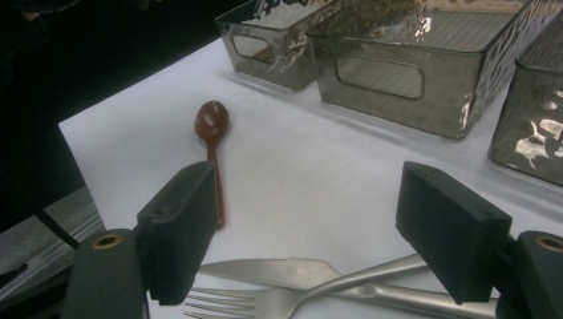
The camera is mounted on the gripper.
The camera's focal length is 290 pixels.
Need depth of the steel knife @ (279, 271) from the camera. Spell it out.

nineteen centimetres

What's the camera's distance to point (489, 56)? Spell it out.

nineteen centimetres

what is distance of point (72, 173) to the camera
Spell it out.

one hundred twenty-two centimetres

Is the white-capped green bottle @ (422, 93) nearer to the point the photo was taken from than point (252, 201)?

not visible

